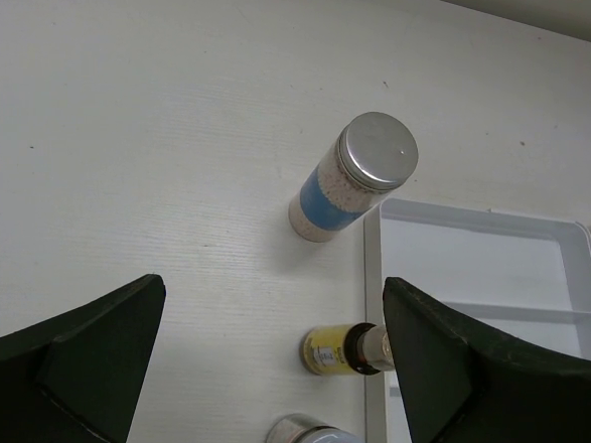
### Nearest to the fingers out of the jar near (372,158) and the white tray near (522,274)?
jar

